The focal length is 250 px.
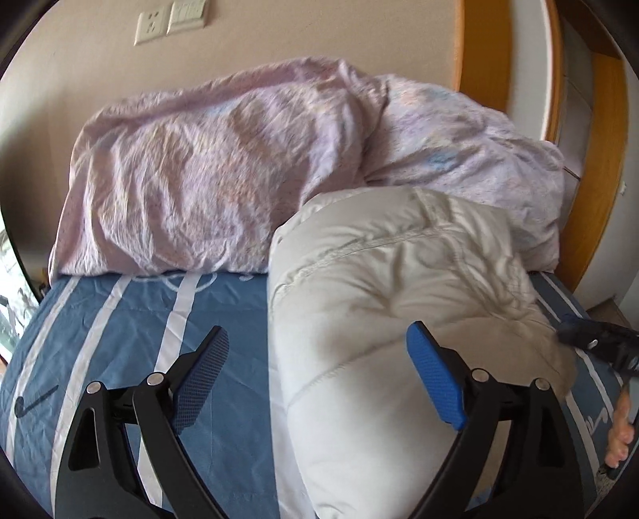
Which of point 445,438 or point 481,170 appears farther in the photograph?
point 481,170

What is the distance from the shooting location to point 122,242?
0.28 m

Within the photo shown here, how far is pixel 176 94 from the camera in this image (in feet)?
0.89

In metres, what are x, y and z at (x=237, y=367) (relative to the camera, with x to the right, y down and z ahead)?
(-0.087, 0.115, 0.236)

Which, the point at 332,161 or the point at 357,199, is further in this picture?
the point at 332,161

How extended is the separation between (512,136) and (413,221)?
0.36 m

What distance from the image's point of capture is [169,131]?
0.943 ft

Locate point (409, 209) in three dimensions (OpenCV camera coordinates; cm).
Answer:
(8.6, -4.8, 22.0)

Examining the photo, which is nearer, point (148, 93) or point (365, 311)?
point (365, 311)

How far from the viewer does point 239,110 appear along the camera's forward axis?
0.973 ft

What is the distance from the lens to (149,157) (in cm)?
27.6

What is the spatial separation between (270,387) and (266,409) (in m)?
0.03

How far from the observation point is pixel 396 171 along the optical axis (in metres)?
0.38

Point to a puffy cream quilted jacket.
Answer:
(391,319)

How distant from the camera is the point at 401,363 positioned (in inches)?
5.05

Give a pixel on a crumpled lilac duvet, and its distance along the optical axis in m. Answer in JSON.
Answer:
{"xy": [248, 171], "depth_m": 0.295}

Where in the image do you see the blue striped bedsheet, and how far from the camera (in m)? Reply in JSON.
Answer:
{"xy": [132, 319], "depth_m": 0.258}

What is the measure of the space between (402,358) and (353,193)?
0.17 m

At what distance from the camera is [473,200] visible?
36.4cm

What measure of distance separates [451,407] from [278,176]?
1.009 feet
